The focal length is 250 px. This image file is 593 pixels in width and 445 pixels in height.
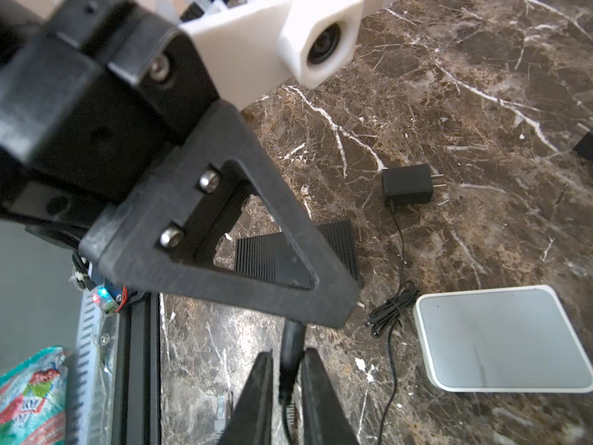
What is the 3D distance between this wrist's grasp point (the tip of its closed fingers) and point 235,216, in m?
0.058

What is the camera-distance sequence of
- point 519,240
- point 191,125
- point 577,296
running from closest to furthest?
1. point 191,125
2. point 577,296
3. point 519,240

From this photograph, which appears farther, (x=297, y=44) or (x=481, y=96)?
(x=481, y=96)

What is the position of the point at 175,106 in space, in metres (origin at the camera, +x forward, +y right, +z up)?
(0.069, -0.034, 0.031)

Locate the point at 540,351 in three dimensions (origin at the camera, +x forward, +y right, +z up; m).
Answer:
(0.194, 0.181, -0.090)

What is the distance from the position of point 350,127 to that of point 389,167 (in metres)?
0.090

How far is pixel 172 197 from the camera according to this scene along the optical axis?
0.077m

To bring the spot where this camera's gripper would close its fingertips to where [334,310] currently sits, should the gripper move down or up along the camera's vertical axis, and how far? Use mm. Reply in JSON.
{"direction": "up", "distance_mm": 21}

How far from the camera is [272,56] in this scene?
0.101m

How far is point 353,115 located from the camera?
37.9 cm

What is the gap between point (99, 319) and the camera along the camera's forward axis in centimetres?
33.2

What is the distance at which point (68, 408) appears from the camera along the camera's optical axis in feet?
0.946

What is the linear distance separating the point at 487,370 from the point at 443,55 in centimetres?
39.8

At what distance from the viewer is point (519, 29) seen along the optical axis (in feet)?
1.204

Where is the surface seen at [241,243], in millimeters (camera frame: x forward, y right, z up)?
(301, -67, -23)

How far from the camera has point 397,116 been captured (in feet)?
1.168

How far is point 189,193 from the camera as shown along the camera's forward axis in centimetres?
7.8

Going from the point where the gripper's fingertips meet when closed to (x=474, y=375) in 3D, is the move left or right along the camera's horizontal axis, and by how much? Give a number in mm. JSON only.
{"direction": "right", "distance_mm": 140}

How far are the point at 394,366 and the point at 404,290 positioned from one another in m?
0.066

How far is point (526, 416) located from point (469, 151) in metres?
0.244

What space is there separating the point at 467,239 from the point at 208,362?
0.991ft

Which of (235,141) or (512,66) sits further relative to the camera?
(512,66)

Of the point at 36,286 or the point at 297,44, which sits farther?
the point at 36,286

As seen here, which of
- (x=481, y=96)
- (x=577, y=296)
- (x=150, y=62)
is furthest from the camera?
(x=481, y=96)

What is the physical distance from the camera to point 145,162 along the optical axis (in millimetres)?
76

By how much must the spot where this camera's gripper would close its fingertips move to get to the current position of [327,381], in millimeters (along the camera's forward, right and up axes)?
(-17, 14, 4)

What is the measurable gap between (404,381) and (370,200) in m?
0.178
